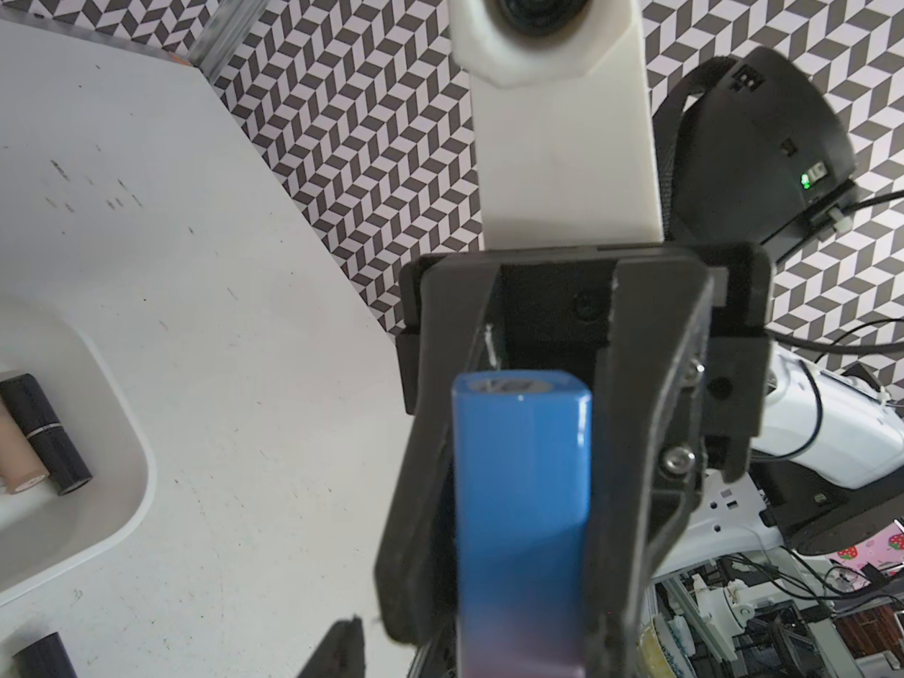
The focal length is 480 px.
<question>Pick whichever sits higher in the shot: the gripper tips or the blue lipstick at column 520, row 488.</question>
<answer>the blue lipstick at column 520, row 488</answer>
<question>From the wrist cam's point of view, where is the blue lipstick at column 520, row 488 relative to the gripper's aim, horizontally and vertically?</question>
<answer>0.013m right and 0.032m up</answer>
